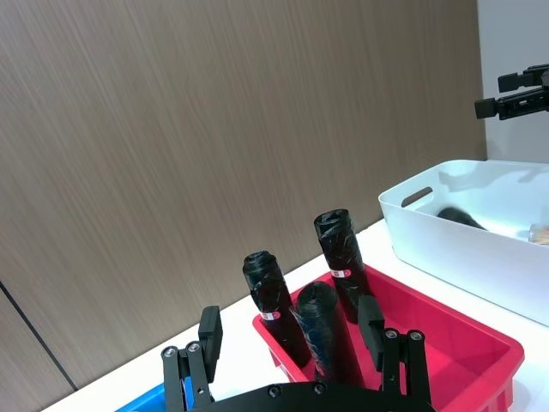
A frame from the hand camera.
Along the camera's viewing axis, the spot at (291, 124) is 0.599m out.
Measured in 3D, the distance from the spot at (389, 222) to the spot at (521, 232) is 0.212m.
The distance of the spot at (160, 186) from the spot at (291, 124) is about 0.247m.
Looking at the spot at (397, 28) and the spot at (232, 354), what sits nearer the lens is the spot at (232, 354).
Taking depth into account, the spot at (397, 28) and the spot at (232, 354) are 0.666m apart.
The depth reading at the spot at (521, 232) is 0.541m.
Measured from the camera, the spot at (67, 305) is 0.490m away.
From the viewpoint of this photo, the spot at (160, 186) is 0.519m away.
